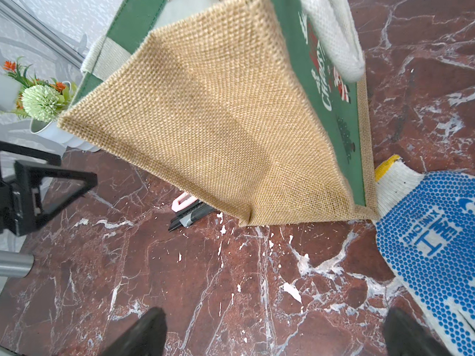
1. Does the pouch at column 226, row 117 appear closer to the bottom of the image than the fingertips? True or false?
false
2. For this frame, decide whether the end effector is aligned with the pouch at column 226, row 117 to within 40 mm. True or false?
false
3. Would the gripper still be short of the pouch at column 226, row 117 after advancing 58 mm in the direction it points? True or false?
true
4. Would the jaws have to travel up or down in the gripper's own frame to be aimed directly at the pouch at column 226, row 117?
up
